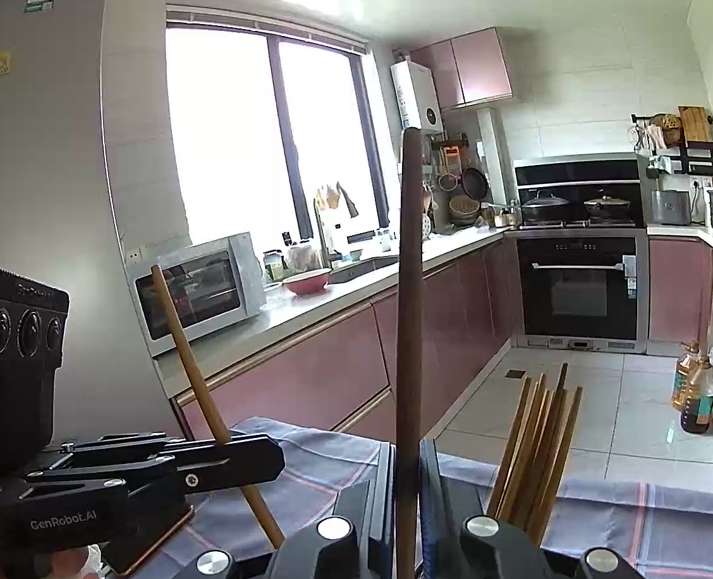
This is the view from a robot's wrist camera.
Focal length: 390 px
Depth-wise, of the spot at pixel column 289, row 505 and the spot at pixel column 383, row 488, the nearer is the spot at pixel column 383, row 488.
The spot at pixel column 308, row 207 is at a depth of 2.05 m.
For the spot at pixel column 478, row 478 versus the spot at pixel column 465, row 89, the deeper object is the spot at pixel column 465, row 89.
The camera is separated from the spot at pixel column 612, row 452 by 1.22 m.
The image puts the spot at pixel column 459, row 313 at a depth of 1.84 m.
